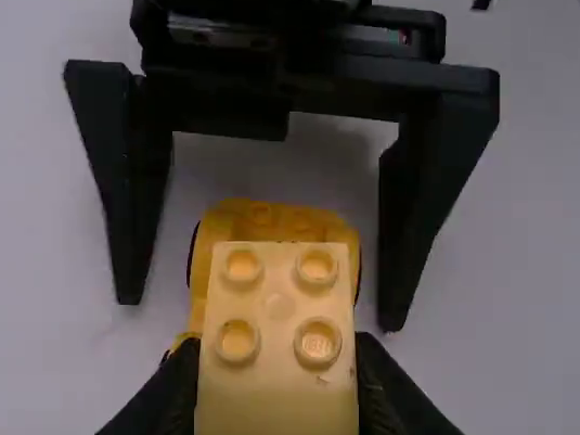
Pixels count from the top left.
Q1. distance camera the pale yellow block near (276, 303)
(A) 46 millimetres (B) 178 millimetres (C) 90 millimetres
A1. C

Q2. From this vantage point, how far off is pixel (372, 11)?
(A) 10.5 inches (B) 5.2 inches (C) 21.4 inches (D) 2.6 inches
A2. B

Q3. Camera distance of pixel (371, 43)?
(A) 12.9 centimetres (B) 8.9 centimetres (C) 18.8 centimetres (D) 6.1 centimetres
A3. A

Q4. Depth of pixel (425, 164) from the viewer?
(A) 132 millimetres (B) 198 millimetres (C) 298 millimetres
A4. A

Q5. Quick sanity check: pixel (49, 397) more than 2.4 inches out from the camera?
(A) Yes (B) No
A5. A

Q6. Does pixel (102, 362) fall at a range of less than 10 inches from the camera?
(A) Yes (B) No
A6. A

